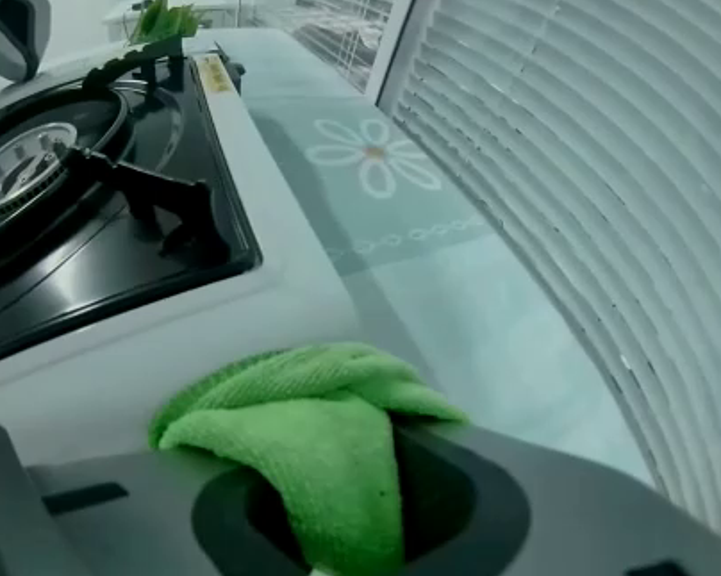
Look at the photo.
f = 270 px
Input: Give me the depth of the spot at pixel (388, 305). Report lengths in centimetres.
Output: 18.6 centimetres
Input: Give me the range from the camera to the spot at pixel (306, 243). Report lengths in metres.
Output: 0.093 metres
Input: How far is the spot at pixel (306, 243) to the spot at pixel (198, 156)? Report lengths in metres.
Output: 0.065 metres
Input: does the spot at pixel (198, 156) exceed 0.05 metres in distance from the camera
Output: yes
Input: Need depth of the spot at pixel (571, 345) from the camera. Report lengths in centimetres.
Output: 21.7 centimetres
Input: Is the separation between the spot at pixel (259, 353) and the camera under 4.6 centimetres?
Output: no
